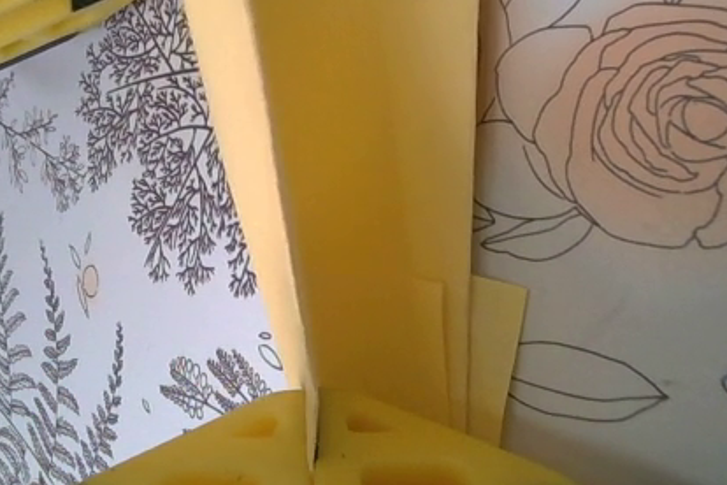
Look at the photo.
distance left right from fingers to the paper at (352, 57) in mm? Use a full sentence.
Centering the tool tip on the paper at (352, 57) calls for a sideways translation of 5 millimeters to the right.
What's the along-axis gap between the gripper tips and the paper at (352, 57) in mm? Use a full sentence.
The approach-axis offset between the TCP and the paper at (352, 57) is 19 millimeters.
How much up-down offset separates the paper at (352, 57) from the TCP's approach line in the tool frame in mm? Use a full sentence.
In the wrist camera image, the vertical offset of the paper at (352, 57) from the gripper's pointing line is 46 millimeters up.
